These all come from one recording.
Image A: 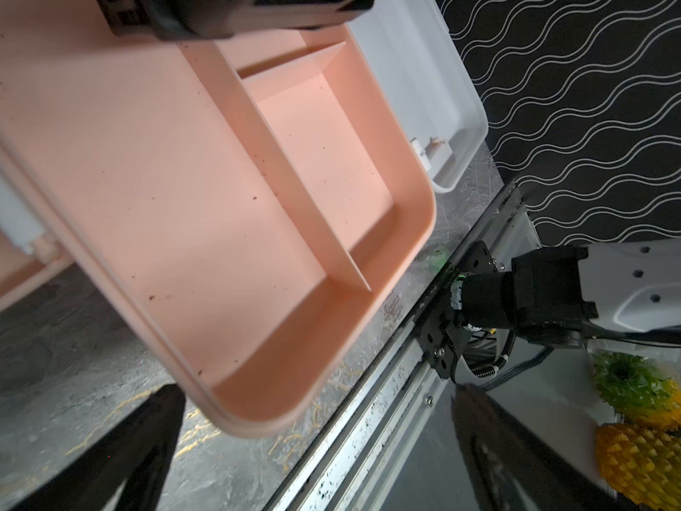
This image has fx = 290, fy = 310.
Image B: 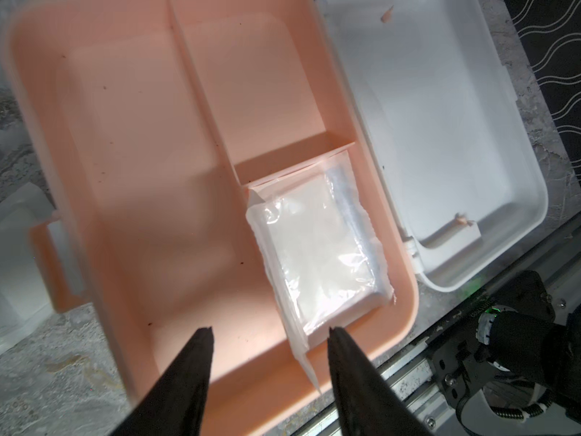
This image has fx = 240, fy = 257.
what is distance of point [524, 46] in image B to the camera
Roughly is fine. Maybe 0.43 meters.
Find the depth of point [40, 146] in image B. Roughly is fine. Approximately 0.10 meters.
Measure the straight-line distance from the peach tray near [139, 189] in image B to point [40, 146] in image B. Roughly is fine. They're about 0.04 meters apart.
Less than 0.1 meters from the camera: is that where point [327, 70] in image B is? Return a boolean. false
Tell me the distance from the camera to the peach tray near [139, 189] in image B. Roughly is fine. Looks like 0.13 meters.
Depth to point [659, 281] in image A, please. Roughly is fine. Somewhere near 0.25 meters.
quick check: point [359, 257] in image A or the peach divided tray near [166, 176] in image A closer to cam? The peach divided tray near [166, 176] in image A is nearer.
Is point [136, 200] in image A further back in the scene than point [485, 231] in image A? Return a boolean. false
